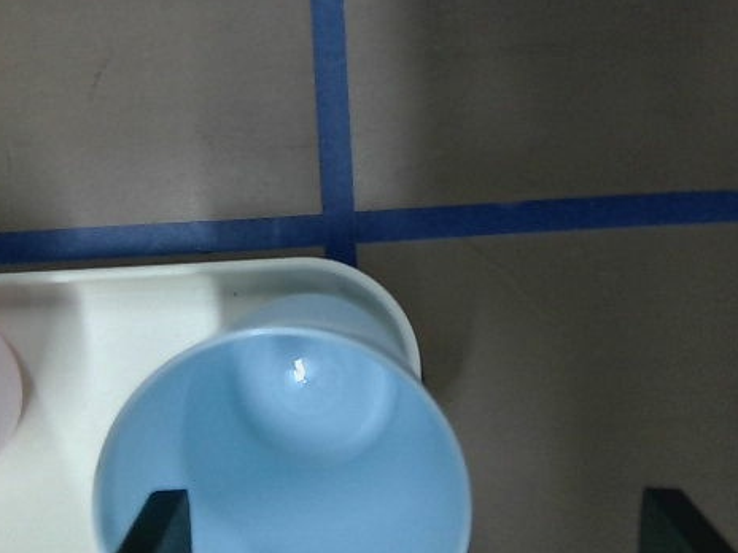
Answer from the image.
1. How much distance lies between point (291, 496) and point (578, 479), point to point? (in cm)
9.3
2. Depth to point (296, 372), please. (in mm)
233
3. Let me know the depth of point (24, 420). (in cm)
23.5
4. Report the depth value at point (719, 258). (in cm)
22.9
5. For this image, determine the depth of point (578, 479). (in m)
0.242
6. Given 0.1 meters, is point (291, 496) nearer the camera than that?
no
